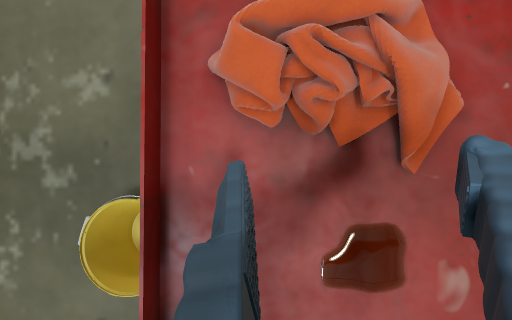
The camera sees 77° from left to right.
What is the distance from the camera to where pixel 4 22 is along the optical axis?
1.25m

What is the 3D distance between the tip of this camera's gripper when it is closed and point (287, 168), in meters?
0.16

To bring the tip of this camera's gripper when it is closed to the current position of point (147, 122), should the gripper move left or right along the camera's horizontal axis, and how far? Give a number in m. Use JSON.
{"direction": "left", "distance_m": 0.109}

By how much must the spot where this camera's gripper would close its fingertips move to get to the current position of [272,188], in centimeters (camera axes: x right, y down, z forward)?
(2.3, 1.7, 15.8)

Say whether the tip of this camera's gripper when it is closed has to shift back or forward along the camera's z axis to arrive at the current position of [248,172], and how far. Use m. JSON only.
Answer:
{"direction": "forward", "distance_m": 0.160}

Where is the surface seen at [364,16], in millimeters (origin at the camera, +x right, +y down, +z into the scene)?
(110, -145, 323)

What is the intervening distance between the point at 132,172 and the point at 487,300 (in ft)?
3.97

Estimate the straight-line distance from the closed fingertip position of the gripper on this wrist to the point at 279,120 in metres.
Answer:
0.17

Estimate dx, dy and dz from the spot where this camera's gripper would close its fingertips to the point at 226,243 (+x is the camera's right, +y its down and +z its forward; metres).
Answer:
(-0.008, 0.018, -0.076)

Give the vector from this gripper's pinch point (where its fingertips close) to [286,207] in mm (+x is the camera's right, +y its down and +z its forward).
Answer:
(38, 38, 156)

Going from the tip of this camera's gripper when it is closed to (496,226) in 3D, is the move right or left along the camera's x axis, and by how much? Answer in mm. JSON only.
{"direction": "right", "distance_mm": 92}

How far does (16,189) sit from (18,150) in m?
0.15

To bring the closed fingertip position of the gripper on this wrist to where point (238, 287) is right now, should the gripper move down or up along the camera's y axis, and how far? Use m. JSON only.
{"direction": "down", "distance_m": 0.028}

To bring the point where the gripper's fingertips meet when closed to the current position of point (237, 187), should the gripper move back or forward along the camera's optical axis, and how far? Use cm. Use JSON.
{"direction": "back", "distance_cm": 3.7}

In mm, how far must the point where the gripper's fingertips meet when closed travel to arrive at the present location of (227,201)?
48

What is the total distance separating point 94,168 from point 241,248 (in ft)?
4.05

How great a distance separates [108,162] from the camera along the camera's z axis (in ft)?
3.94

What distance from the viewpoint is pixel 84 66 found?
48.23 inches

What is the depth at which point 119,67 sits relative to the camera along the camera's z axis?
1.22 meters

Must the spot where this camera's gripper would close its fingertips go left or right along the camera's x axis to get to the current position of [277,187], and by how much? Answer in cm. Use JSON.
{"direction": "right", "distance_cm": 2.8}
